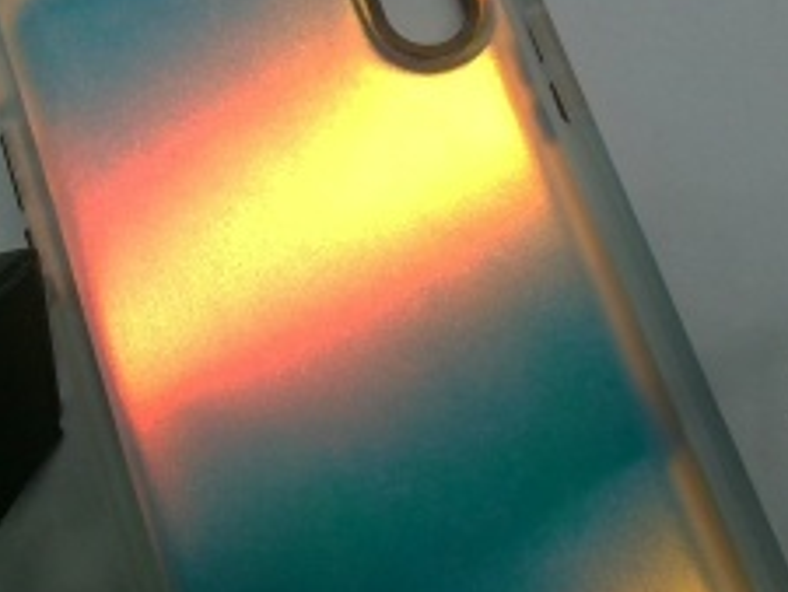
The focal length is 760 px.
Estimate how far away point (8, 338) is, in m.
0.08
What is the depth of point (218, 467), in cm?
9.2
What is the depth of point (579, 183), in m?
0.11
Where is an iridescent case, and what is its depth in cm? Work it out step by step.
Position in the image: (386, 380)
Edges: (72, 402), (632, 221)
Apparent size = √((632 - 72)² + (402 - 221)²) = 589 px
Physical size ≈ 8.0 cm
Depth = focal length · physical size / apparent size = 760 · 8.0 / 589 = 10.3 cm
